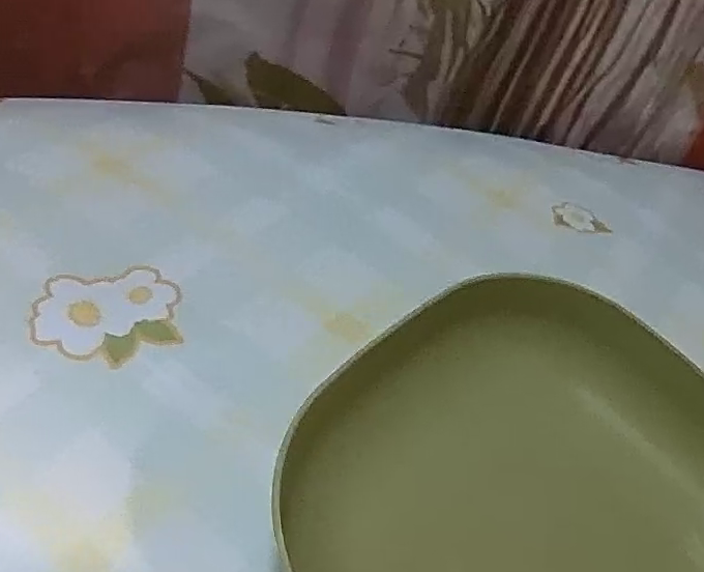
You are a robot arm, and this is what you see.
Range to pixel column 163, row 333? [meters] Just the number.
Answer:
0.209
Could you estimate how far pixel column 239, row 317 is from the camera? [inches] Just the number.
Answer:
8.6
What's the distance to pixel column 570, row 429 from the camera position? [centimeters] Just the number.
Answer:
21.1
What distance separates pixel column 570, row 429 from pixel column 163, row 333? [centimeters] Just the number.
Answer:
11.7
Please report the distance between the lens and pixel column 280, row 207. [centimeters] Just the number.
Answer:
25.8
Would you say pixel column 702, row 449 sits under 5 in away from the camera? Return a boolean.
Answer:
False
